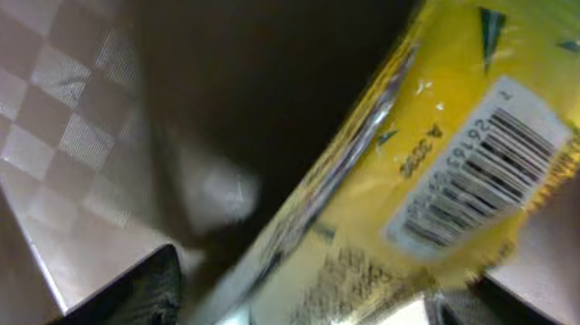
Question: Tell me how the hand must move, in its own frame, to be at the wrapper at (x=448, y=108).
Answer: 0.026 m right, 0.050 m up, 0.013 m back

